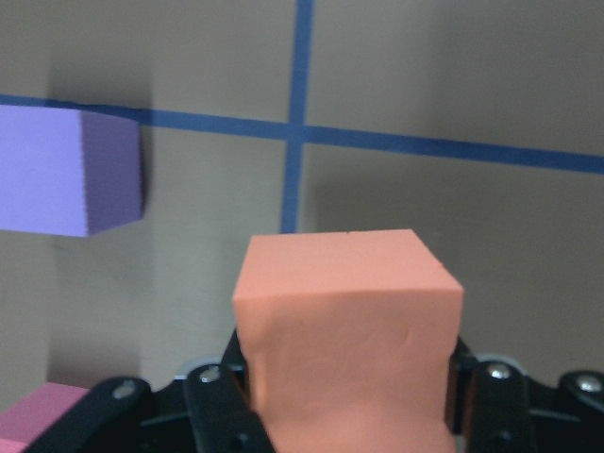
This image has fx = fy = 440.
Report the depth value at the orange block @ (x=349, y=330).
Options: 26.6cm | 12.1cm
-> 12.1cm
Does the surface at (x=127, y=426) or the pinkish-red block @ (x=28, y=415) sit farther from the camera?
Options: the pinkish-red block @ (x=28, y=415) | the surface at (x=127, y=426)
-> the pinkish-red block @ (x=28, y=415)
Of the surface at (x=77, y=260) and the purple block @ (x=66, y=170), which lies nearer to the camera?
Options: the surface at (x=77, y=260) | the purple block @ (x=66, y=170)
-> the purple block @ (x=66, y=170)
